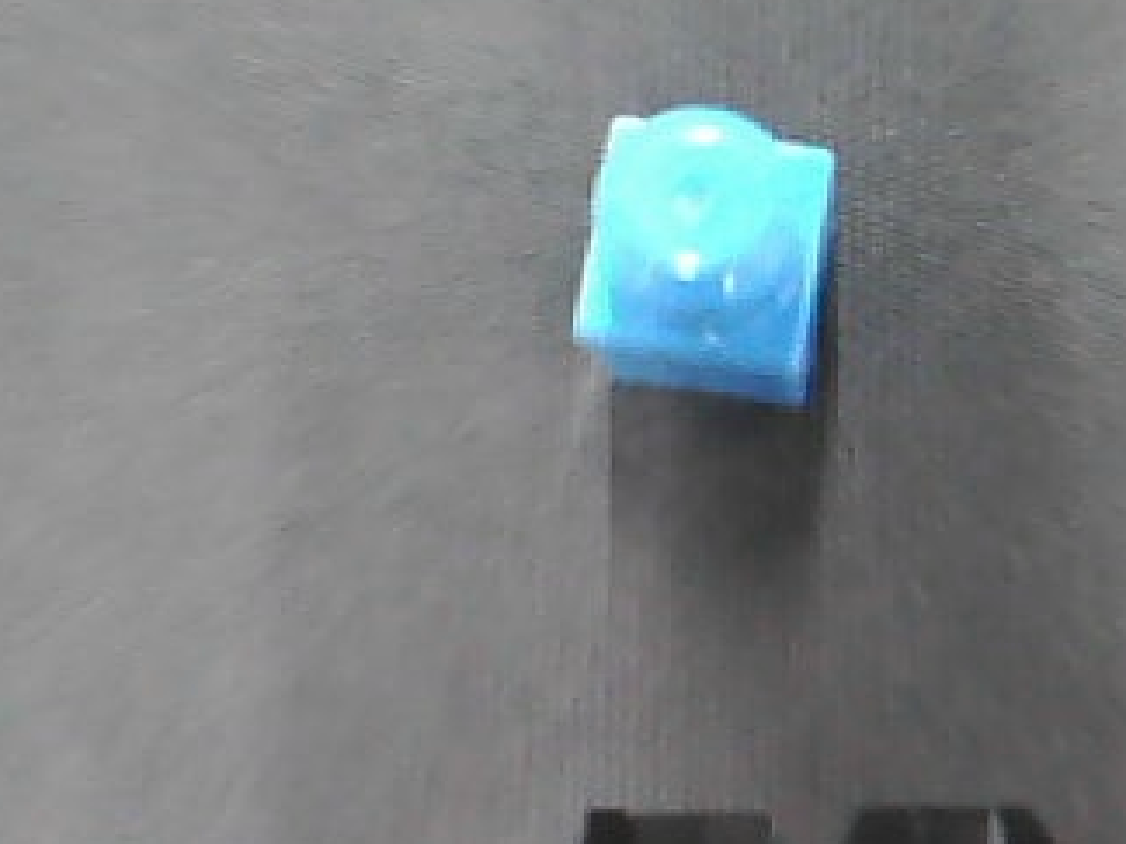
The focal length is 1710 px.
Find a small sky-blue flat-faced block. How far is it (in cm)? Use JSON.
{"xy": [707, 251], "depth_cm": 22.2}
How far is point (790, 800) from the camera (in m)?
0.27
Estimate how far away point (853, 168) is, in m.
0.28
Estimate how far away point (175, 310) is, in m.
0.28
